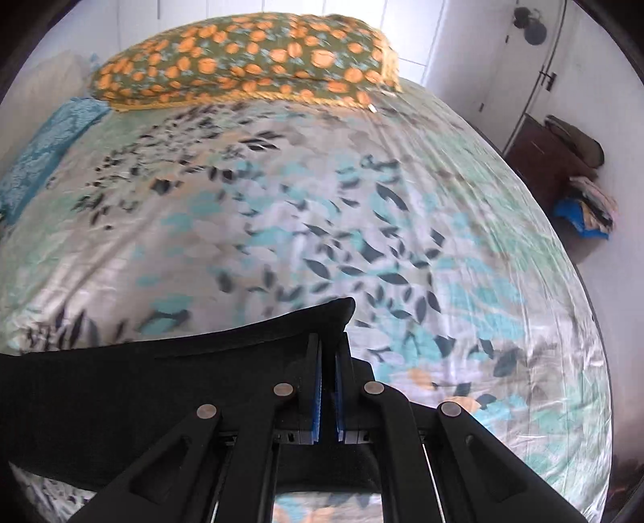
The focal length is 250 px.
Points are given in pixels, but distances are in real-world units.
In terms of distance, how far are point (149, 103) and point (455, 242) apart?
90.6cm

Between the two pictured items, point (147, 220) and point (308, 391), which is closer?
point (308, 391)

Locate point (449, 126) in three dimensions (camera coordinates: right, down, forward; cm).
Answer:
(33.5, -40.8, 52.1)

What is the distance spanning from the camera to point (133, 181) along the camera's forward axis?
1.044ft

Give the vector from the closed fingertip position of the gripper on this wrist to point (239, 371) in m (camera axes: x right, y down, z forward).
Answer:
(-0.064, 0.033, 0.035)

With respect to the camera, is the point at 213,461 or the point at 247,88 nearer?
the point at 213,461

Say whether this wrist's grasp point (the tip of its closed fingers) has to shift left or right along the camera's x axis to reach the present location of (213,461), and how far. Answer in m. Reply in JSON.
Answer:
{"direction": "left", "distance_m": 0.032}

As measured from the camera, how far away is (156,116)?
19.60 inches

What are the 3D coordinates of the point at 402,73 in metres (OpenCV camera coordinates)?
(0.555, -1.463, 1.276)

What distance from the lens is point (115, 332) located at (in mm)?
188

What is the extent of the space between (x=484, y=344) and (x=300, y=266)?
21.1 centimetres

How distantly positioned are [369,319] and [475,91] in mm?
2754

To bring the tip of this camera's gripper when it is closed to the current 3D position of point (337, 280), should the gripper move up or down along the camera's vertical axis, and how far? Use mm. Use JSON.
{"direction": "up", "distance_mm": 33}

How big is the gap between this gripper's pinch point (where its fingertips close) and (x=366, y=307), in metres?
0.108

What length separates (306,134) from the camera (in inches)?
15.79

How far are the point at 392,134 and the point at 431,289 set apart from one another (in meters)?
0.355

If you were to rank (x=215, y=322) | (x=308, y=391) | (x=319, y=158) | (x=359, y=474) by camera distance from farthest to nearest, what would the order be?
(x=319, y=158)
(x=215, y=322)
(x=359, y=474)
(x=308, y=391)

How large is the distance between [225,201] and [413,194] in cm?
25.7

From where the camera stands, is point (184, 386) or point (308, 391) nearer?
point (308, 391)

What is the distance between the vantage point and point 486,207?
0.335 meters

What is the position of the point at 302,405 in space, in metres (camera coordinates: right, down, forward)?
(-0.007, 0.039, 0.068)

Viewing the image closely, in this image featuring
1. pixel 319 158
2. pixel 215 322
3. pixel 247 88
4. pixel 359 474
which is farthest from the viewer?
pixel 247 88

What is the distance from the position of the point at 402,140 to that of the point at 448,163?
0.335 ft

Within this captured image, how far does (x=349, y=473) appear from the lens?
11.8 centimetres

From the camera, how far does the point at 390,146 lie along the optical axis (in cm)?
39.9

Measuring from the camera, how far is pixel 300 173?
330 mm

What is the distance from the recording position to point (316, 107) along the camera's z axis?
0.482 m
